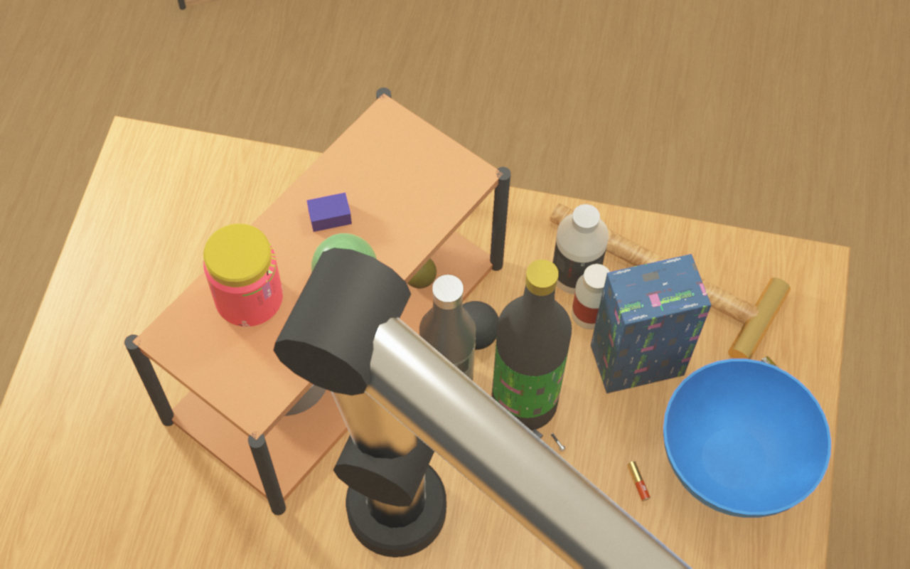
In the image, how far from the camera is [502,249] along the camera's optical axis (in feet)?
5.161

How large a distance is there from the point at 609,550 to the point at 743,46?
1.934 m

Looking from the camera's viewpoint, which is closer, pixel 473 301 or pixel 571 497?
pixel 571 497

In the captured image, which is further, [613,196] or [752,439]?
[613,196]

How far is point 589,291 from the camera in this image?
1514 mm

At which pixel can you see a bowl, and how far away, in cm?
[746, 438], 151.2 cm

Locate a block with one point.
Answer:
(329, 212)

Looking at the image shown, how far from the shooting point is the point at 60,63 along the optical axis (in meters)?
2.765

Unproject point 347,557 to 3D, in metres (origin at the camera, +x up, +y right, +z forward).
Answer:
(-0.292, -0.115, 1.448)

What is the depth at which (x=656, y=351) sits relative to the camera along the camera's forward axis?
146.6cm

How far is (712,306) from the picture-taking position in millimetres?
1583

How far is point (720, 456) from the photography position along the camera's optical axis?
1.502m

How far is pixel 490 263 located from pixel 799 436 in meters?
0.405

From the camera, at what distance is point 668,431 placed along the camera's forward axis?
1.468 metres

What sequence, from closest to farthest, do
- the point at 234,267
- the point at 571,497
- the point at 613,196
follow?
the point at 571,497 < the point at 234,267 < the point at 613,196

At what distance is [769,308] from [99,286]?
0.786 m

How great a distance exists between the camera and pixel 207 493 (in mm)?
1480

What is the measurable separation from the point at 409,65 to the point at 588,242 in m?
1.344

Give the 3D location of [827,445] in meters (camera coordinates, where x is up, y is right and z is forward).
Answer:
(-0.171, 0.395, 1.433)
